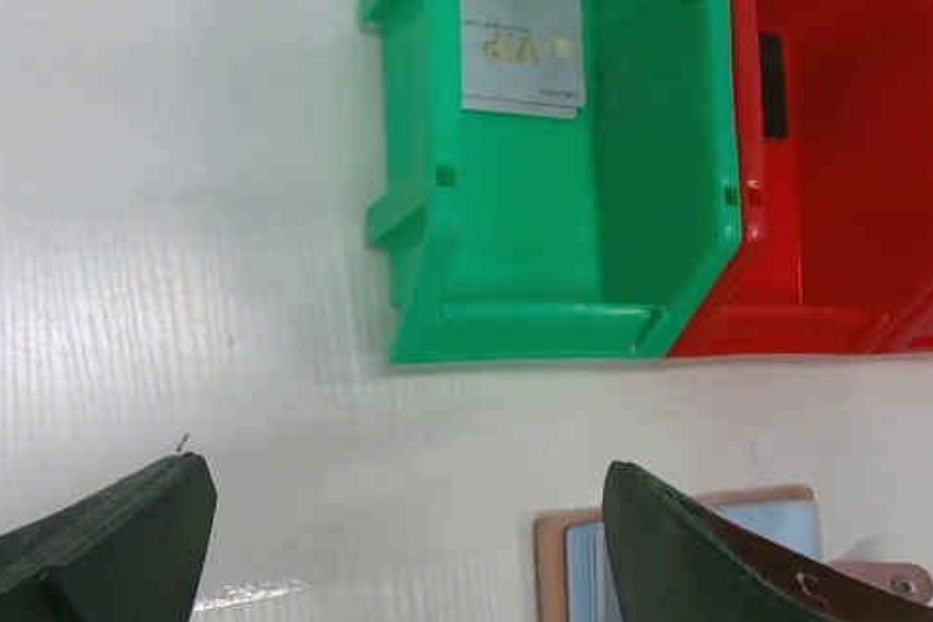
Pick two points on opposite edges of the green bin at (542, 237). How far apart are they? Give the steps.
Physical size ≈ 13.0 cm
Edges: (388, 142), (733, 133)
Size in pixels = √((733 − 388)² + (142 − 133)²) = 345 px
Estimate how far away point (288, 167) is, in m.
0.297
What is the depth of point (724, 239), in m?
0.274
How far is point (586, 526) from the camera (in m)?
0.334
